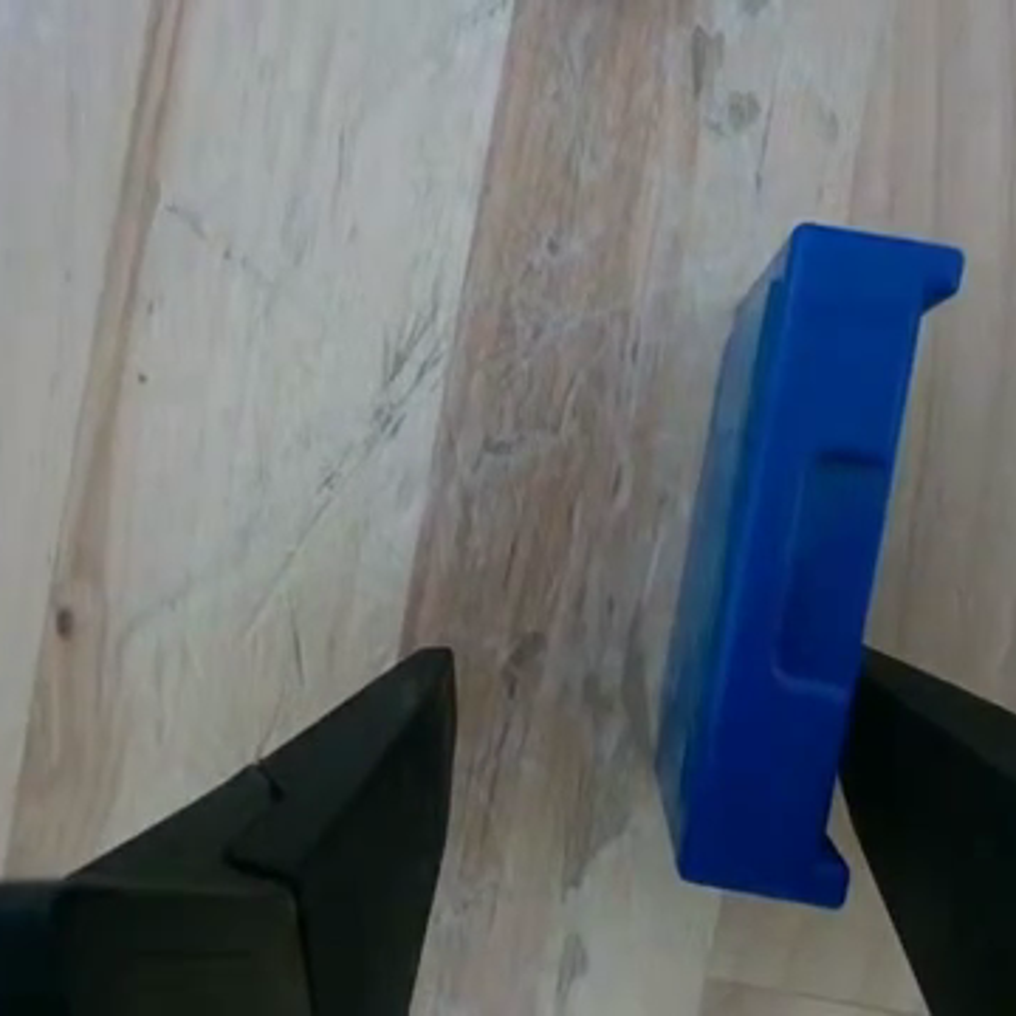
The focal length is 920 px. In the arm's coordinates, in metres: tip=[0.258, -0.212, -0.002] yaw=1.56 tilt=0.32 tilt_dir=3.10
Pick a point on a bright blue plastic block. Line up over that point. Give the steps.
Bright blue plastic block: at (800, 565)
Spot straight below the gripper: (627, 656)
Error right in the picture ≈ 0.014 m
Error up in the picture ≈ 0.015 m
Picture right, in the arm's axes = (cos(yaw), sin(yaw)) = (cos(1.56), sin(1.56)) = (0.011, 1.000)
Picture up, in the arm's axes = (-sin(yaw), cos(yaw)) = (-1.000, 0.011)
Move = error right × picture right + error up × picture up = 0.014 × (0.011, 1.000) + 0.015 × (-1.000, 0.011) = (-0.015, 0.014) m
Target = tip + move = (0.258, -0.212) + (-0.015, 0.014) = (0.243, -0.198) m
Distance to move = √((-0.015)² + 0.014²) = 0.021 m
Lined up to begin with (within 0.02 m)? 0.021 ≥ 0.02, so no
